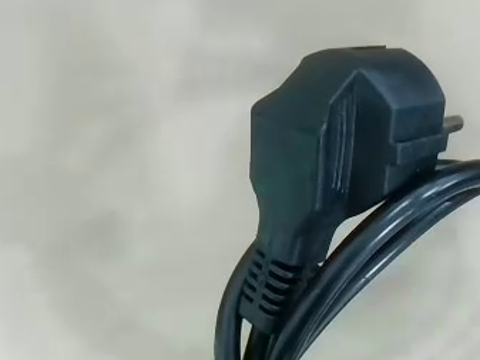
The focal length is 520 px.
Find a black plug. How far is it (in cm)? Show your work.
Pixel: (349, 128)
Edges: (252, 111), (357, 214)
Size in pixels = √((357 − 252)² + (214 − 111)²) = 147 px
Physical size ≈ 2.9 cm
Distance = focal length × physical size / size in pixels = 520 × 2.9 / 147 = 10.3 cm
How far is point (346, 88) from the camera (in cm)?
9.2
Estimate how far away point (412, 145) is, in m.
0.099
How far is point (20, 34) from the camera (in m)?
0.172
